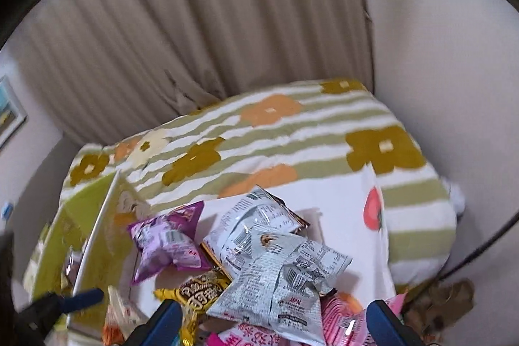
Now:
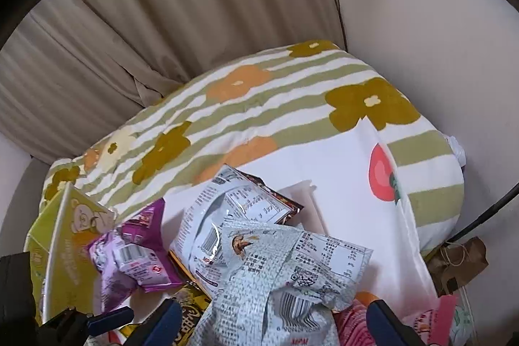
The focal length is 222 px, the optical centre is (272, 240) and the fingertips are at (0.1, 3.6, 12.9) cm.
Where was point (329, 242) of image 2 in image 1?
[323, 248]
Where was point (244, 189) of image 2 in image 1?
[271, 206]
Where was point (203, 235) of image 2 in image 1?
[237, 233]
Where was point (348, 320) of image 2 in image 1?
[329, 304]
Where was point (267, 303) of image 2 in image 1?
[280, 270]
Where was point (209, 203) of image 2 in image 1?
[244, 211]
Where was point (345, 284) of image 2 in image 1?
[329, 273]
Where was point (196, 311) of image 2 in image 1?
[219, 287]
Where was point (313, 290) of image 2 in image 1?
[308, 272]
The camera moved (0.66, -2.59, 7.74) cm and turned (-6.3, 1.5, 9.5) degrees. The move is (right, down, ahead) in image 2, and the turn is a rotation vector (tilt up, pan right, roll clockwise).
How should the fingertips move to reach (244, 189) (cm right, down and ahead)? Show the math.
Match in image 1: (271, 206)
Lens distortion: too large to triangulate
Estimated depth ≈ 19.4 cm
Right of the camera = (x − centre x) × depth / focal length = (244 − 272) × 19.4 / 222 = -2.4 cm
Down from the camera = (y − centre y) × depth / focal length = (189 − 240) × 19.4 / 222 = -4.5 cm
From the fingertips = (right, down, depth) − fingertips = (-2.4, -4.5, 19.4) − (0.1, 3.6, 12.9) = (-2.5, -8.1, 6.5) cm
Would the fingertips close on that exact spot? no
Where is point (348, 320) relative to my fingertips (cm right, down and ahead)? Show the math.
Match in image 1: (329, 304)
Lens distortion: too large to triangulate
Estimated depth ≈ 13.7 cm
Right of the camera ≈ 5.2 cm
Down from the camera ≈ 5.5 cm
From the fingertips = (right, down, depth) − fingertips = (5.2, 5.5, 13.7) − (0.1, 3.6, 12.9) = (5.1, 1.9, 0.8) cm
Would the fingertips close on that exact spot? no
